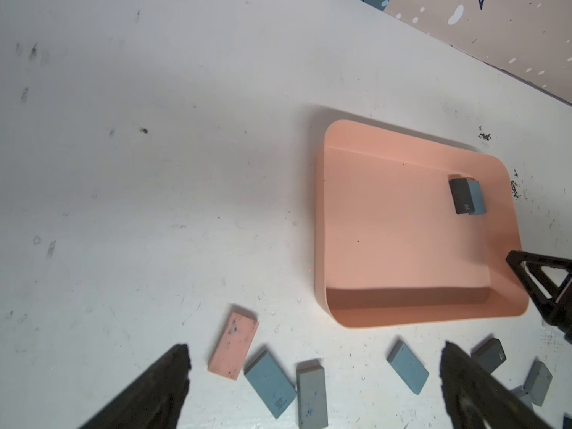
Prompt: To group a napkin with the black eraser @ column 457, row 184, which side of the photo, left or right, should it be placed on?
Response: right

Prompt: From the camera's view, which way would the pink eraser @ column 228, row 357 have to be slid to move it away from the gripper, left or right?
Response: left

Prompt: If this image were rotated a full 360 degrees, on which side of the pink eraser @ column 228, row 357 would the blue eraser @ column 404, row 362 be, right or left?
Response: right

Prompt: If columns are counted from the image's right edge, is the grey eraser @ column 539, row 379's column number minus the blue eraser @ column 404, row 362's positive or negative?
Response: negative

Prompt: If a flash went off at the camera, which object would its light reach last, the pink eraser @ column 228, row 357 or the black eraser @ column 457, row 184?
Response: the black eraser

Prompt: Suppose the grey eraser @ column 539, row 379 and the pink eraser @ column 228, row 357 traded spots. Would the grey eraser @ column 539, row 379 then be farther from the camera than the pink eraser @ column 228, row 357?
Response: no

